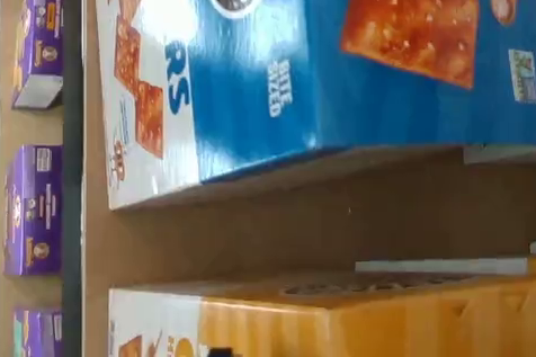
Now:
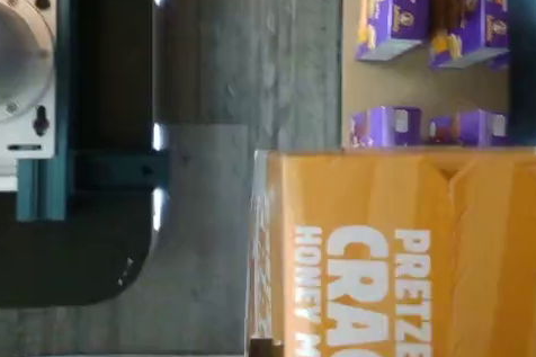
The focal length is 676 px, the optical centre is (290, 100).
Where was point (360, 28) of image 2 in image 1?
[14, 69]
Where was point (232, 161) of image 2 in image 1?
out of view
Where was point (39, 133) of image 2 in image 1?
out of view
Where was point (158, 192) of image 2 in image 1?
out of view
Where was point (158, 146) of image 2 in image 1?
out of view
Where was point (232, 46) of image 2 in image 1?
out of view
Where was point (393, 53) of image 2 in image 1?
[47, 96]
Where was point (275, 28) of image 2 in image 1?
out of view
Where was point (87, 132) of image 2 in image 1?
out of view
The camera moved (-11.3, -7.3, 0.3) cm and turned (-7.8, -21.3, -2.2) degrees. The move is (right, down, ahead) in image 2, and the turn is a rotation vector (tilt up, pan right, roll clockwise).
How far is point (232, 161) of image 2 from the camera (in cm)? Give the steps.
Same point in image 1: out of view, so can't triangulate
Depth by eye ≈ 106.7 cm
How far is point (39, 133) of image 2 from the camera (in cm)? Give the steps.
Same point in image 1: out of view, so can't triangulate
Depth by eye ≈ 63.8 cm
